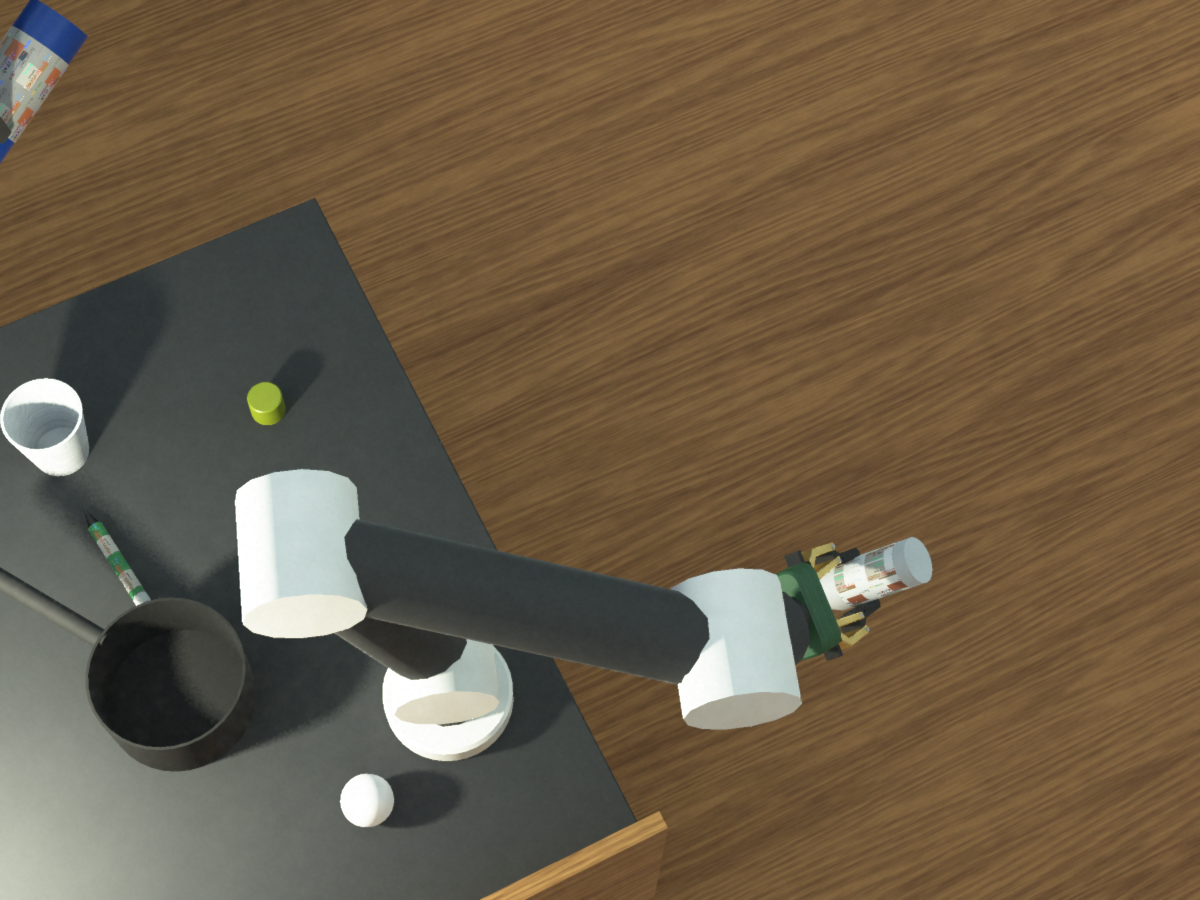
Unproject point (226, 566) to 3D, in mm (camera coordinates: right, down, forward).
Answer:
(-427, 133, 2271)

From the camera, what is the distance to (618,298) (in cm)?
322.6

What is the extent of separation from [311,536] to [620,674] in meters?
1.300

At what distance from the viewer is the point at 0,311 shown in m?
3.198

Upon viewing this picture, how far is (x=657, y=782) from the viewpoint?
9.503 feet

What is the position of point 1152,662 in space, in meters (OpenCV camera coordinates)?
(0.830, 0.319, 2.985)

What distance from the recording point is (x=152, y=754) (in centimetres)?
210.4

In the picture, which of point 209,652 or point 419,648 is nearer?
point 419,648

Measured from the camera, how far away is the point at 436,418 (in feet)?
10.277

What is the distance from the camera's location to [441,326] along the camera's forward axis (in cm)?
320.0

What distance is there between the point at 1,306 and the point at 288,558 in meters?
1.678

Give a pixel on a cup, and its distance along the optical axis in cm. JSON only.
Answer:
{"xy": [47, 425], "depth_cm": 232.3}

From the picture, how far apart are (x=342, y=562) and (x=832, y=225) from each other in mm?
1741

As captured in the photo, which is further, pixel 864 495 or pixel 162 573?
pixel 864 495

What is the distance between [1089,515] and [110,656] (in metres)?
1.585

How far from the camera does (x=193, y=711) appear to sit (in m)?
2.195

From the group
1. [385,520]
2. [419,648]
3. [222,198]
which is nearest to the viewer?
[419,648]

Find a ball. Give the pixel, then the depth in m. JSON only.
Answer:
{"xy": [367, 800], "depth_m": 2.105}

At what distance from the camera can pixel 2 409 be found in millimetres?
2238
